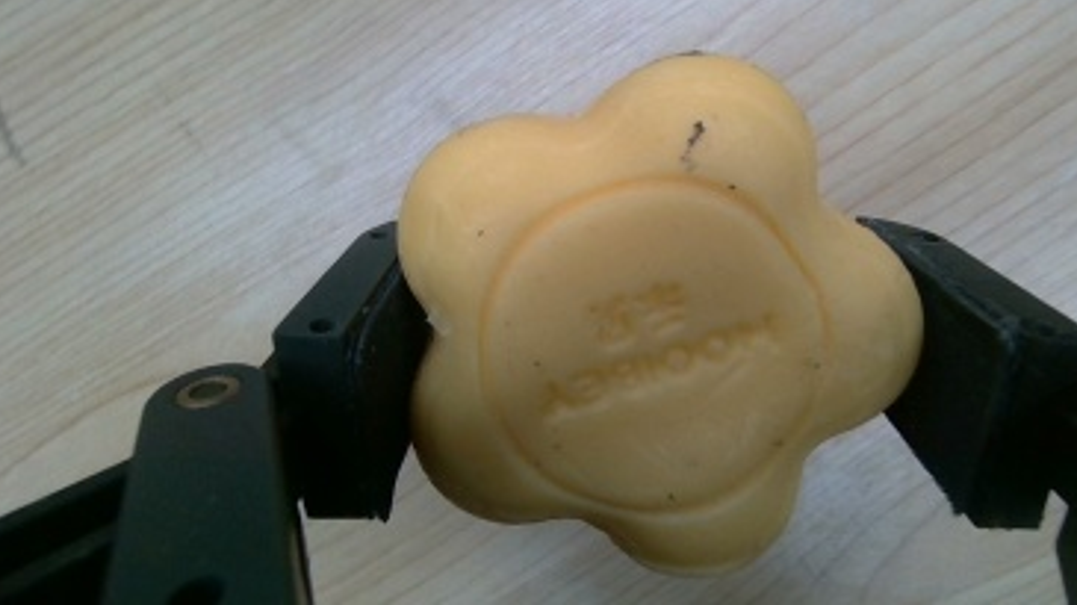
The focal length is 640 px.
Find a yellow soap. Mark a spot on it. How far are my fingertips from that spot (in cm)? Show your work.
Where the fingertips would meet: pixel (633, 293), depth ≈ 11.4 cm
Yellow soap: pixel (677, 317), depth ≈ 6.2 cm
Forward = object depth - fingertip depth = 6.2 - 11.4 = -5.2 cm
Right of the fingertips ≈ 0.0 cm
Down from the fingertips ≈ -0.1 cm
Distance = sqrt(forward^2 + right^2 + down^2) = sqrt((-5.2)^2 + 0.0^2 + (-0.1)^2) = 5.2 cm
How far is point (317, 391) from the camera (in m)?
0.07
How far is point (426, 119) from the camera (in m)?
0.14
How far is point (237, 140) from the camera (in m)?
0.14
